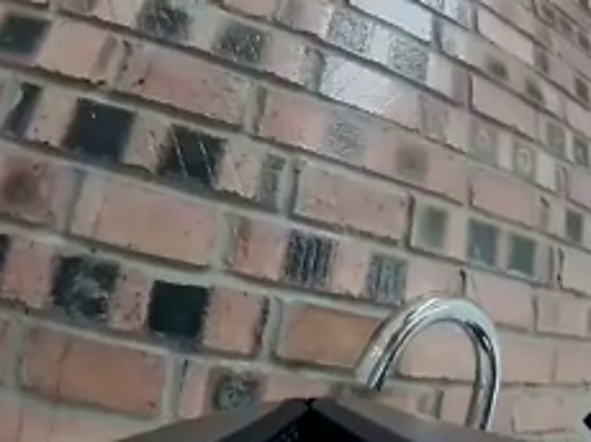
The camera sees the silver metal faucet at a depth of 10 in.
